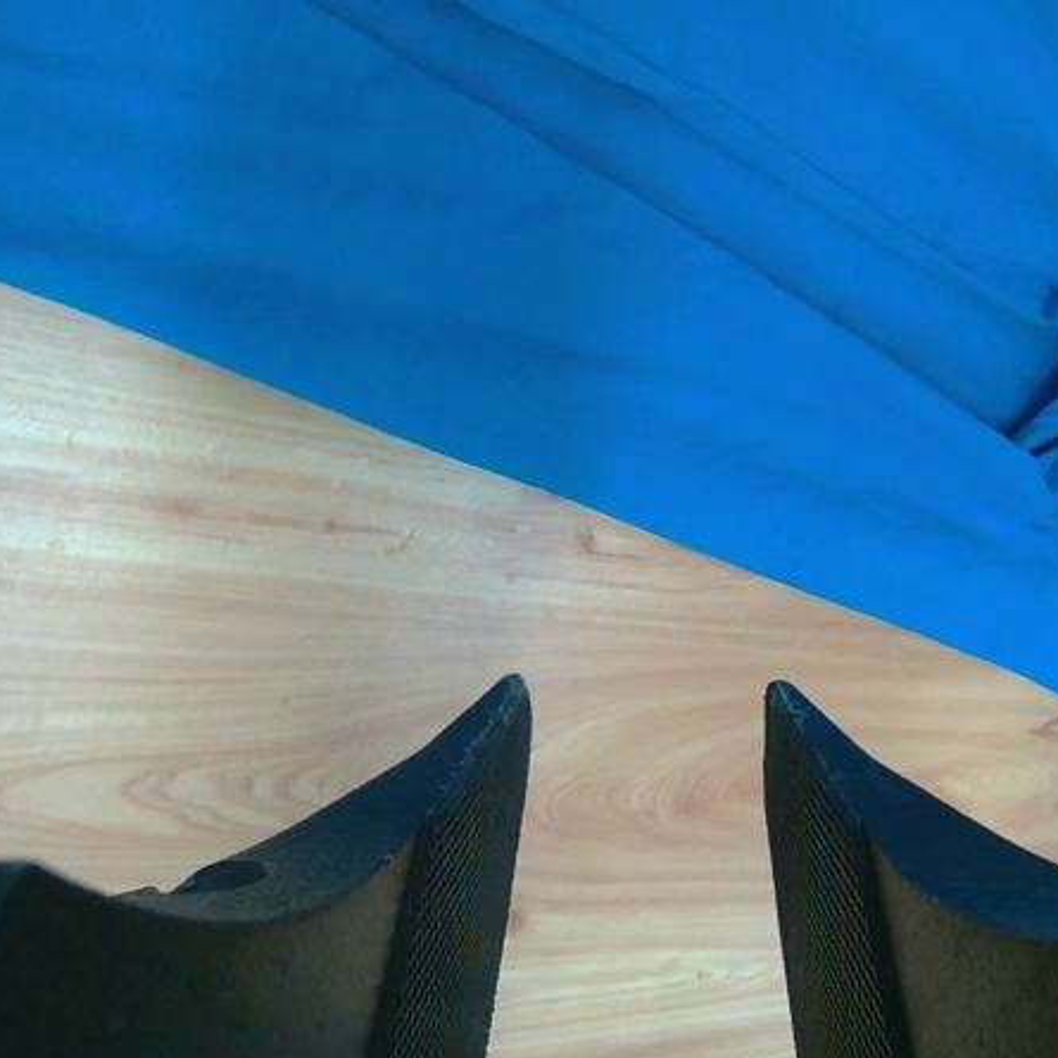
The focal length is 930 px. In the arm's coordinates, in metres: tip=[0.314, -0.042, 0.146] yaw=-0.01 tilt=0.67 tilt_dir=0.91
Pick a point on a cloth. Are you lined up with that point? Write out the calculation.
Cloth: at (828, 291)
Where the gripper would land, going straight down: (441, 500)
Offset right in the image ≈ 0.125 m
Offset up in the image ≈ 0.055 m
Image right, in the arm's axes = (cos(yaw), sin(yaw)) = (cos(-0.01), sin(-0.01)) = (1.000, -0.010)
Image up, in the arm's axes = (-sin(yaw), cos(yaw)) = (0.010, 1.000)
Move = offset right · image right + offset up · image up = 0.125 · (1.000, -0.010) + 0.055 · (0.010, 1.000) = (0.126, 0.054) m
New position = tip + move = (0.314, -0.042) + (0.126, 0.054) = (0.440, 0.012) m
Distance to move = √(0.126² + 0.054²) = 0.137 m
Lined up (within 0.02 m)? 0.137 ≥ 0.02, so no
